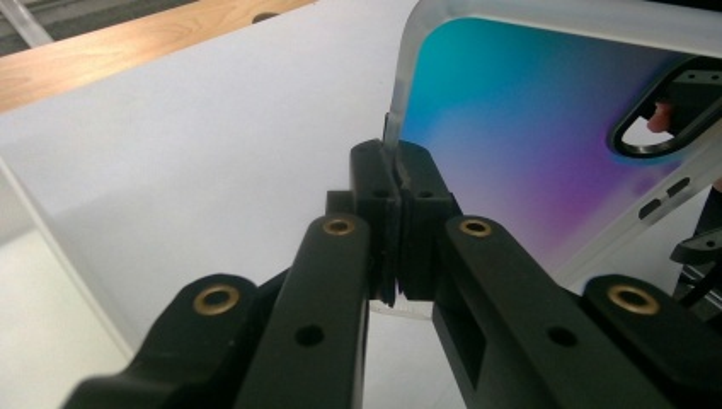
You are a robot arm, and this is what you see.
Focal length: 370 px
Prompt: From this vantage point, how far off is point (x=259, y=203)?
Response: 299 millimeters

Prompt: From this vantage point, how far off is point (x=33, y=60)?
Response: 362 millimeters

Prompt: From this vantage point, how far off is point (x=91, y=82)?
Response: 360 millimeters

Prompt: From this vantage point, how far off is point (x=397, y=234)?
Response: 90 millimeters

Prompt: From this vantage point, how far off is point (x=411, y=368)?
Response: 251 millimeters

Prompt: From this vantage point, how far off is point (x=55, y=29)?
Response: 1294 millimeters

